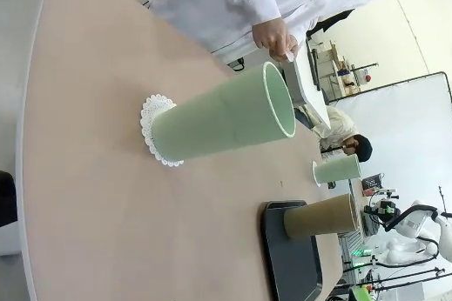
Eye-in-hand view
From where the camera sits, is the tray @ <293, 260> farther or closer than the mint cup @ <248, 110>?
Farther.
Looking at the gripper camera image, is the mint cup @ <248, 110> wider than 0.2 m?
No.
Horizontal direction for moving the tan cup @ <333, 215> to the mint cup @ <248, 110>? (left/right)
Left.
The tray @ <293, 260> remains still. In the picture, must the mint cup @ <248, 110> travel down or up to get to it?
Down.
